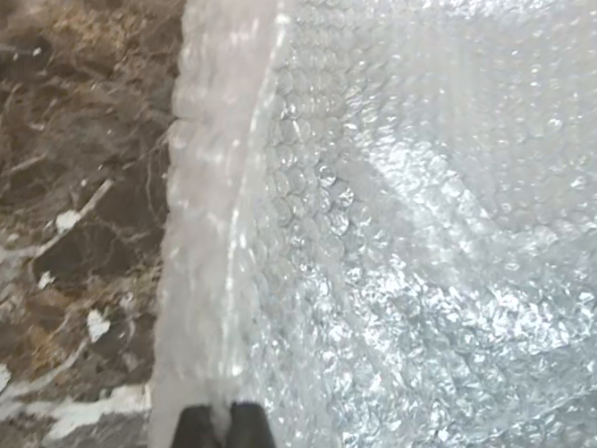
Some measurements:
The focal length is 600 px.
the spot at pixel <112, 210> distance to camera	10 in
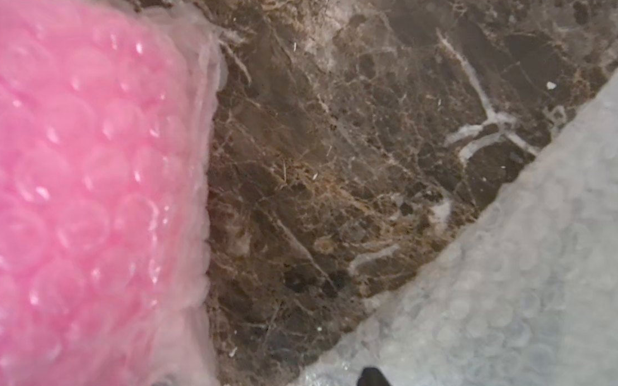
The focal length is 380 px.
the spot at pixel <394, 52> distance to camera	7 in
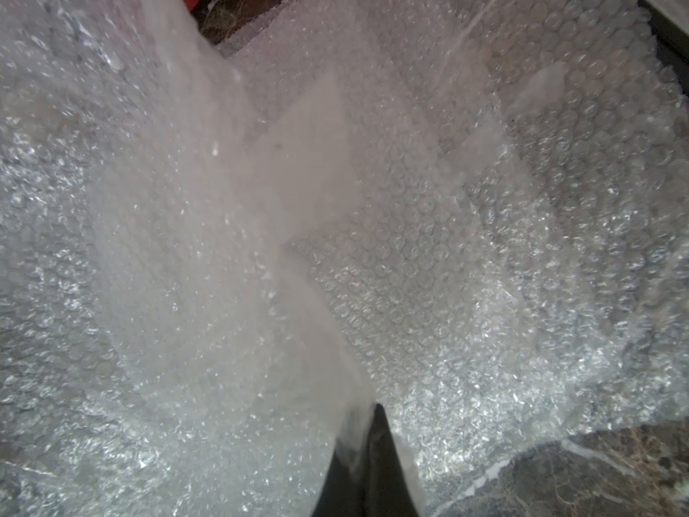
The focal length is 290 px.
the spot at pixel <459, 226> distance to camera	6 in
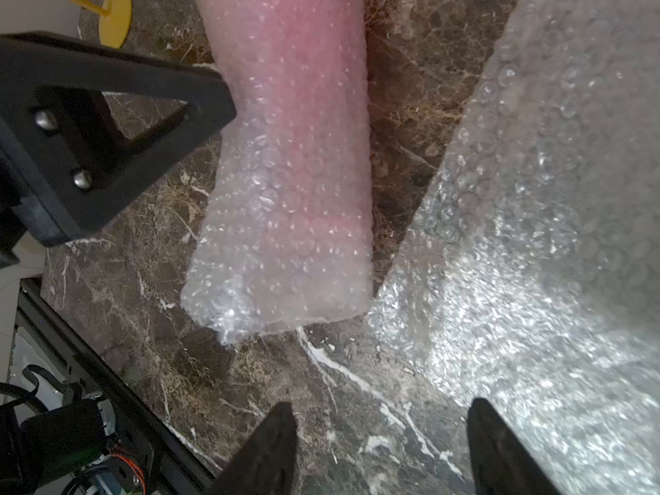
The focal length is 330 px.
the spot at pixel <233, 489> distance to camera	3 in
